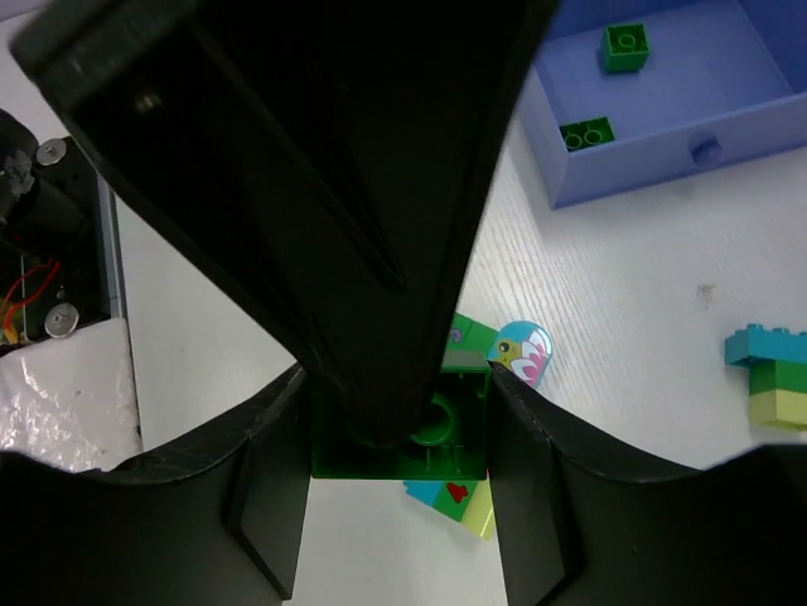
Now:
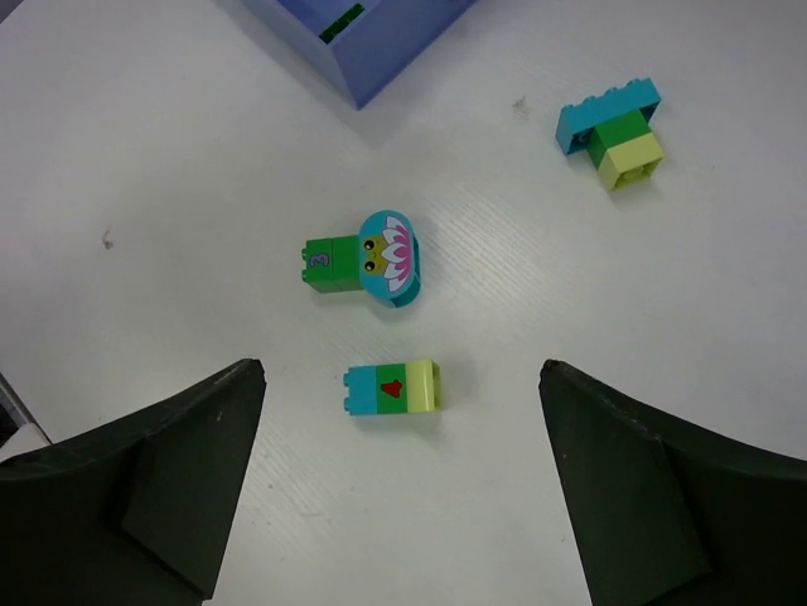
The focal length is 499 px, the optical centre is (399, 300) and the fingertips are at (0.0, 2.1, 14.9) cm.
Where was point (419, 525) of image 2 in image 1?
out of view
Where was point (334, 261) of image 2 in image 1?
[465, 343]
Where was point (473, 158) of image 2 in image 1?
[635, 315]
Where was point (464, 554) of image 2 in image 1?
out of view
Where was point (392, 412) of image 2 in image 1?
[447, 514]
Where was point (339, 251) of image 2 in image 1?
[474, 337]
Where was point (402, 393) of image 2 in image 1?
[465, 502]
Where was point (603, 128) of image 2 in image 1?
[783, 366]
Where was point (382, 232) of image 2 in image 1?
[522, 343]
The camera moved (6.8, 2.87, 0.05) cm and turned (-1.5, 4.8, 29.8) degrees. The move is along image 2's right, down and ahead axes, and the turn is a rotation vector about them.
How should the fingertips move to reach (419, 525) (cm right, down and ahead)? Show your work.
Same point in image 1: out of view, so can't triangulate
Depth ~ 32.5 cm
Right of the camera = (x - centre x) * depth / focal length = (419 - 399) * 32.5 / 499 = 1.3 cm
Down from the camera = (y - centre y) * depth / focal length = (525 - 300) * 32.5 / 499 = 14.7 cm
Offset = (right, down, depth) - fingertips = (1.3, 14.7, 32.5) - (0.0, 2.1, 14.9) = (1.3, 12.6, 17.6) cm
Is that point where the fingertips would close? no
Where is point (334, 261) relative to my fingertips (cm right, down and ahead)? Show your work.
Same point in image 1: (465, 343)
Lens distortion: small
Corrected for the turn = (465, 343) rotated by (1.5, -4.8, -29.8) degrees = (434, 303)
Disparity in x = 434 - 334 = 100 px
Pixels from centre = 434 - 399 = 35 px
Depth = (focal length * move right - pixels from centre * move ahead) / disparity = (499 * 6.8 - 35 * 0.05) / 100 = (3393.2 - 1.75) / 100 = 3391.45 / 100 = 33.9 cm
Right of the camera = (x - centre x) * depth / focal length = (334 - 399) * 33.9 / 499 = -4.4 cm
Down from the camera = (y - centre y) * depth / focal length = (261 - 300) * 33.9 / 499 = -2.6 cm
Offset = (right, down, depth) - fingertips = (-4.4, -2.6, 33.9) - (0.0, 2.1, 14.9) = (-4.4, -4.7, 19.0) cm
Is that point where the fingertips would close? no
